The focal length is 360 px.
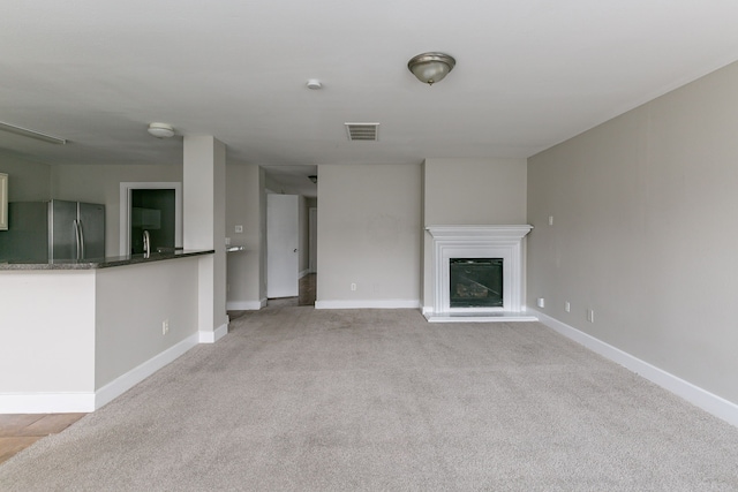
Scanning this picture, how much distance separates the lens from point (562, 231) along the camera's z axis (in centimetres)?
420

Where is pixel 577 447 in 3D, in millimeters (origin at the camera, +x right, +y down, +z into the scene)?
(1123, 1088, 1924)

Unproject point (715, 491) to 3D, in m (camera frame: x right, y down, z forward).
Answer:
(1.56, 1.11, 1.61)

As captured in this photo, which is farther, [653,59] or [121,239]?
[121,239]

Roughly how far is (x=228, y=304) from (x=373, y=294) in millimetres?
2266

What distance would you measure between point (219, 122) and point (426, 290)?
11.1 ft

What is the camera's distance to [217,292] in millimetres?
4043

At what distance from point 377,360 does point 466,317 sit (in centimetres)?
195

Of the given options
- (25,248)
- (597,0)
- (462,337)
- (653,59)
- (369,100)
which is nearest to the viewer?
(597,0)

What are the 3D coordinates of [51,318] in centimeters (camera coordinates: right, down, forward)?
(-207, 47, 233)

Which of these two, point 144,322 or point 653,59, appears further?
point 144,322

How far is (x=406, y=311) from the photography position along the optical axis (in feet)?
17.5

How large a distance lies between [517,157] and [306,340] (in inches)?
149

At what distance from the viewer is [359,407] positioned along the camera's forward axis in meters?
2.38

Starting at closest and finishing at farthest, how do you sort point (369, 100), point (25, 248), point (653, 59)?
point (653, 59) → point (369, 100) → point (25, 248)

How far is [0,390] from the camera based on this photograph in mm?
2334

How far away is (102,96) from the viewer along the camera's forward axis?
2.80 m

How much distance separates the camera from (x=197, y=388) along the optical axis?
2680mm

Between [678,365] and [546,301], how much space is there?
6.40 ft

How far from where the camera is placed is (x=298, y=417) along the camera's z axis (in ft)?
7.36

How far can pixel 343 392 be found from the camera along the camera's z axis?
103 inches

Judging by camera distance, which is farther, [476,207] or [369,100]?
[476,207]

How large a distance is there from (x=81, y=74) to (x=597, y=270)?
4595 mm
